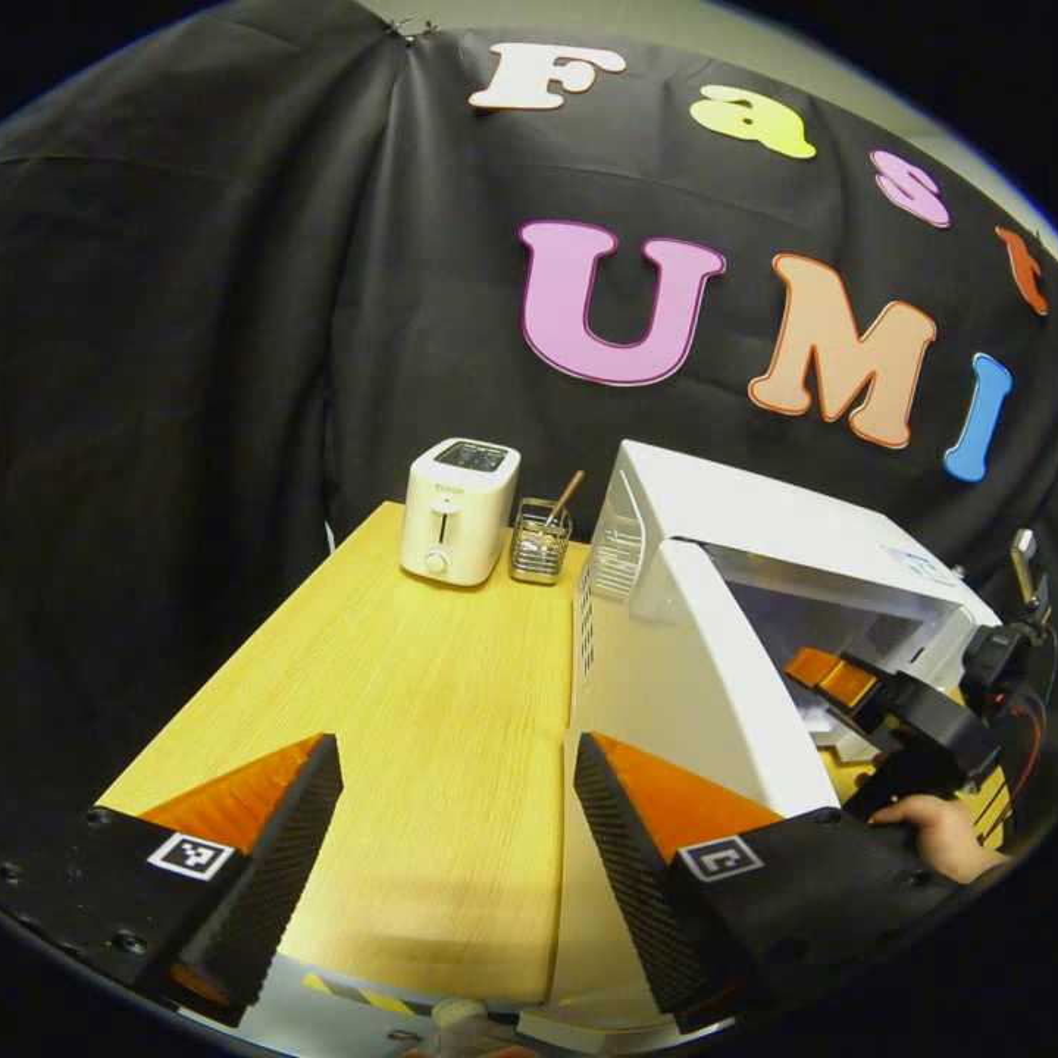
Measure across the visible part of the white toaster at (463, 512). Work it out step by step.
True size: about 12.5 cm
Edge pixels: (405, 500), (507, 521)
Size in pixels = sqrt((507 - 405)^2 + (521 - 500)^2) = 104 px
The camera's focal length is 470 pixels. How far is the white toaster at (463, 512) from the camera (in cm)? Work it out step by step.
Depth = focal length * true size / size in pixels = 470 * 12.5 / 104 = 56.5 cm
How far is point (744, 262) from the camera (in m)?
0.49
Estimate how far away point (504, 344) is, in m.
0.68
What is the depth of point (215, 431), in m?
0.56
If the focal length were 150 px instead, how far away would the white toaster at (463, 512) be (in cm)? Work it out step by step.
Depth = focal length * true size / size in pixels = 150 * 12.5 / 104 = 18.0 cm
